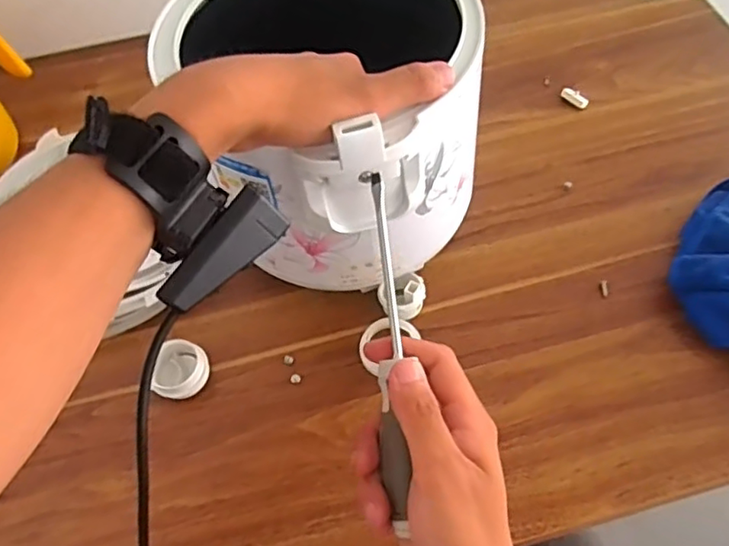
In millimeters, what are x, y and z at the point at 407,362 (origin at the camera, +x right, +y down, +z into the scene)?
(22, 45, 294)

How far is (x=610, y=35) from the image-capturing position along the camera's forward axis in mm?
626

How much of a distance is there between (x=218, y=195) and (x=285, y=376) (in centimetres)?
18.8

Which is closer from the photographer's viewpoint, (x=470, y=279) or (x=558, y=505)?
(x=558, y=505)

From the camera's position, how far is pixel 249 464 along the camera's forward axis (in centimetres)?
41.1

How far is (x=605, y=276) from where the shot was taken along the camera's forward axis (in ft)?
1.520

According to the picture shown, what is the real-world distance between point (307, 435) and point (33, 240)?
0.236m

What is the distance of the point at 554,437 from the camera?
1.307 ft

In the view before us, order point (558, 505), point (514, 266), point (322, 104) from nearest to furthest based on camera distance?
point (322, 104), point (558, 505), point (514, 266)

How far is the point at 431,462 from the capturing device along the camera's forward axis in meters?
0.265

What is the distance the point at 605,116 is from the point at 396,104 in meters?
0.325

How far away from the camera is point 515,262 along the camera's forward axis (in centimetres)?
48.1

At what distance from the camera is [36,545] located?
0.402m

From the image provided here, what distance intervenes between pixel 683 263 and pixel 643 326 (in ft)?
0.178

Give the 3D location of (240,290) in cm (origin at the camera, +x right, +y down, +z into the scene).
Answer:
(-9.9, 1.5, 49.3)

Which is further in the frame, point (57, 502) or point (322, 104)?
point (57, 502)

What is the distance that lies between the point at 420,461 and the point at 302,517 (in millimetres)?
155

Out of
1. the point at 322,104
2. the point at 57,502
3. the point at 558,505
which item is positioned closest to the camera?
the point at 322,104

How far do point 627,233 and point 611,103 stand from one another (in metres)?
0.159

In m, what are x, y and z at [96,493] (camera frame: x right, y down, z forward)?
(-0.181, 0.150, 0.415)

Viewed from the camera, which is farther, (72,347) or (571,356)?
(571,356)

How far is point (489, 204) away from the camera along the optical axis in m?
0.512

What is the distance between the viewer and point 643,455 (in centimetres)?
38.6
